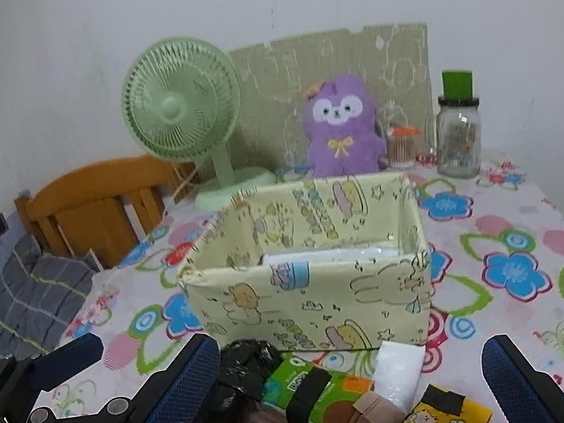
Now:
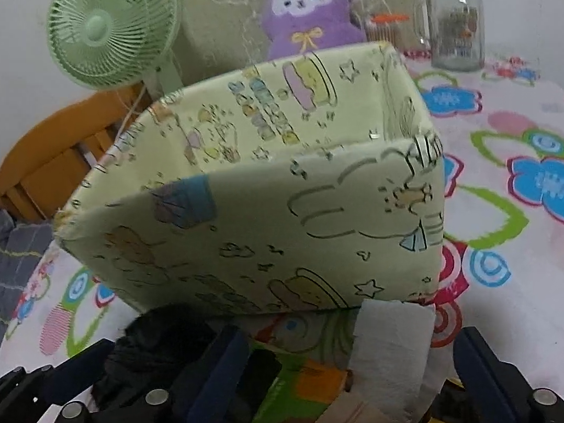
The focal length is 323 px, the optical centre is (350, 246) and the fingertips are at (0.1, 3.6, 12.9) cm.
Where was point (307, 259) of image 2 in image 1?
[353, 314]
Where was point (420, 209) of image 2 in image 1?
[417, 289]
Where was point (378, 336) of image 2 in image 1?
[391, 362]
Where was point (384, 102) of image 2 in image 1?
[399, 218]
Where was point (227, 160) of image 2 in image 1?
[283, 244]
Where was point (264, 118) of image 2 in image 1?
[315, 218]
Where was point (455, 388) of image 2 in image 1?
[435, 389]
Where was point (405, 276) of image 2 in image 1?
[407, 328]
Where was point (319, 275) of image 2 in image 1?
[358, 324]
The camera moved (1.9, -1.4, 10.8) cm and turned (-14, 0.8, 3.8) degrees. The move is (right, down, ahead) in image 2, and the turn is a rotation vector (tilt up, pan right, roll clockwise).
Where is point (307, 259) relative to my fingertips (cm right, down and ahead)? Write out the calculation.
Same point in image 1: (353, 314)
Lens distortion: small
With the camera's turn undone = (353, 314) rotated by (14, -0.8, -3.8) degrees = (350, 234)
Parallax in x = 350 - 307 = 43 px
Pixels from centre = 350 - 350 = 0 px
Depth = (focal length * move right - pixels from centre * move ahead) / parallax = (323 * 1.9 - 0 * 10.8) / 43 = (613.7 - 0) / 43 = 613.7 / 43 = 14.3 cm
Right of the camera = (x - centre x) * depth / focal length = (307 - 350) * 14.3 / 323 = -1.9 cm
Down from the camera = (y - centre y) * depth / focal length = (259 - 246) * 14.3 / 323 = 0.6 cm
Offset = (right, down, depth) - fingertips = (-1.9, 0.6, 14.3) - (0.1, 3.6, 12.9) = (-2.0, -3.0, 1.4) cm
Would the fingertips close on that exact spot? no
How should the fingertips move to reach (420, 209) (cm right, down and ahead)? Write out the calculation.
Same point in image 1: (417, 289)
Lens distortion: small
With the camera's turn undone = (417, 289) rotated by (14, -0.8, -3.8) degrees = (412, 205)
Parallax in x = 412 - 420 = -8 px, too small to triangulate
Depth by eye ≈ 11.6 cm
Right of the camera = (x - centre x) * depth / focal length = (420 - 350) * 11.6 / 323 = 2.5 cm
Down from the camera = (y - centre y) * depth / focal length = (209 - 246) * 11.6 / 323 = -1.3 cm
Offset = (right, down, depth) - fingertips = (2.5, -1.3, 11.6) - (0.1, 3.6, 12.9) = (2.4, -4.9, -1.3) cm
Would the fingertips close on that exact spot? no
